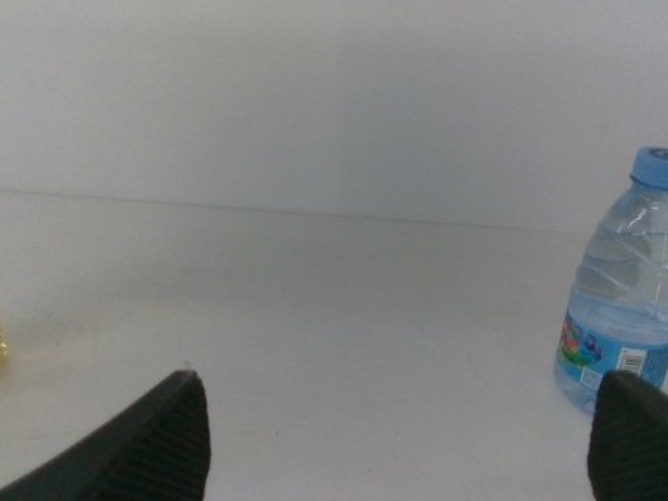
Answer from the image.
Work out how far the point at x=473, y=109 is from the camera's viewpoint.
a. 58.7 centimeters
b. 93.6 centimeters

a

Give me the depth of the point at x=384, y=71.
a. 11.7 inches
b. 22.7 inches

b

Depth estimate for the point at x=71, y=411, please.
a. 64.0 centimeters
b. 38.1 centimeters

b

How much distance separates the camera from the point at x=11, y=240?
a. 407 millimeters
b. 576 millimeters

b

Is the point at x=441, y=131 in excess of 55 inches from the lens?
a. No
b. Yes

a

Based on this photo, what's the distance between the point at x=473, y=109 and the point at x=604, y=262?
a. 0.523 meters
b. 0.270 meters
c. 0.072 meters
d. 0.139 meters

b

